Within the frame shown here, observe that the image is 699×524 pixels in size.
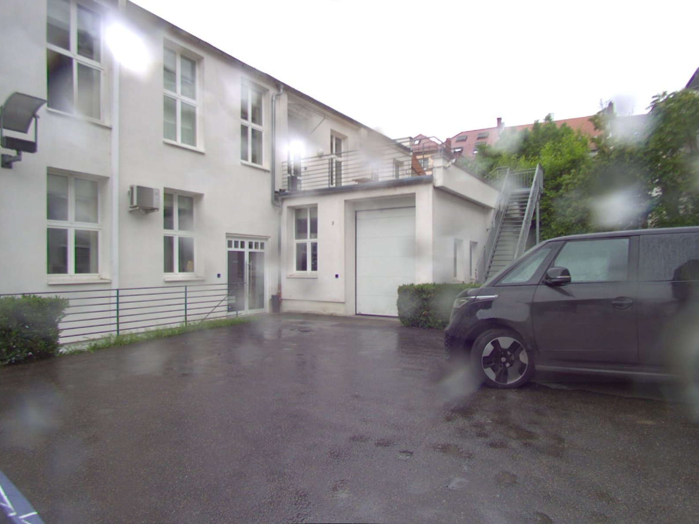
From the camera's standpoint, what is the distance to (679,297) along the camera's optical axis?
15.1 feet

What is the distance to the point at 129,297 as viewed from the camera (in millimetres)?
10593

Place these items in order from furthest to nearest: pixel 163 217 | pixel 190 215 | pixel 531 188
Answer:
pixel 531 188 → pixel 190 215 → pixel 163 217

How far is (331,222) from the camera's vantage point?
1414cm

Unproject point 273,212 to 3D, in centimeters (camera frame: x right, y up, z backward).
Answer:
(-267, 169, -1509)

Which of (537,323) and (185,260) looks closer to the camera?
(537,323)

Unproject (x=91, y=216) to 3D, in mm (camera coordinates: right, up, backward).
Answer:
(-7243, 1243, -12006)

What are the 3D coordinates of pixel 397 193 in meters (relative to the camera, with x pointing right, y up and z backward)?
(1.40, 1.96, -12.90)

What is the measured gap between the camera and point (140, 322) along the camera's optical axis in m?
10.8

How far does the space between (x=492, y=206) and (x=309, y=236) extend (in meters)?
7.05

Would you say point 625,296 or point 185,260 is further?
point 185,260

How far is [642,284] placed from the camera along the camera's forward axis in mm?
4830

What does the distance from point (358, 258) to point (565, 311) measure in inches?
377

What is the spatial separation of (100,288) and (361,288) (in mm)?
7538

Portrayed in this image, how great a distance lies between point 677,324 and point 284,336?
12029 mm

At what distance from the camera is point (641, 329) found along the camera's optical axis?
4.79 meters

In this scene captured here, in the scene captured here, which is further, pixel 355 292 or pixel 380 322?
pixel 355 292

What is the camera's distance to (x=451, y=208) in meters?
13.5

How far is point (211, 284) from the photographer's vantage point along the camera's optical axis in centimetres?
1271

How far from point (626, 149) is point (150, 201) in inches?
596

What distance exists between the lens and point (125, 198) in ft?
34.6

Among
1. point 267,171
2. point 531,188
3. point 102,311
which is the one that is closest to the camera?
point 102,311

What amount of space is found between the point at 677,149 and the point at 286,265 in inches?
562
